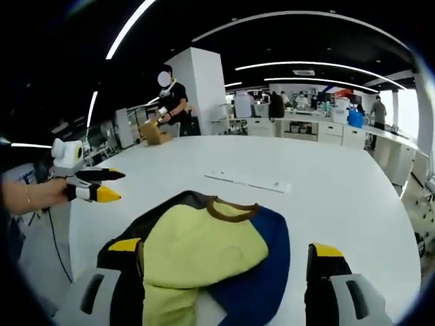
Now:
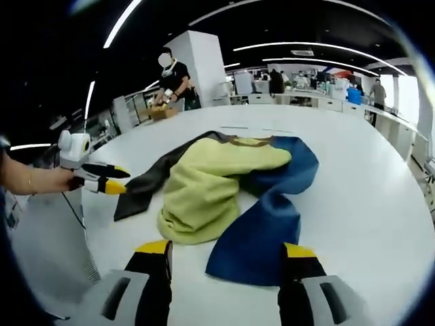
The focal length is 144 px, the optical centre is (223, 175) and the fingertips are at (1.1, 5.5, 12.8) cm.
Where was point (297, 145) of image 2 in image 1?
[279, 229]
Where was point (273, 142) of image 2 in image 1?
[254, 217]
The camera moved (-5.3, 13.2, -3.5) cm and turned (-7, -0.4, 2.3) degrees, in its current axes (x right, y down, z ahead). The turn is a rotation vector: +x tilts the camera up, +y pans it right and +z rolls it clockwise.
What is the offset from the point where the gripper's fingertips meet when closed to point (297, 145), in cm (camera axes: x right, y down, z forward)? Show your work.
Match in image 1: (279, 229)
Lens distortion: too large to triangulate
Estimated depth ≈ 26.2 cm
Right of the camera ≈ 15.1 cm
Down from the camera ≈ -6.2 cm
Offset = (right, down, depth) - fingertips = (15.1, -6.2, 26.2) - (1.1, 5.5, 12.8) = (14.0, -11.7, 13.4) cm
Is that point where the fingertips would close? no
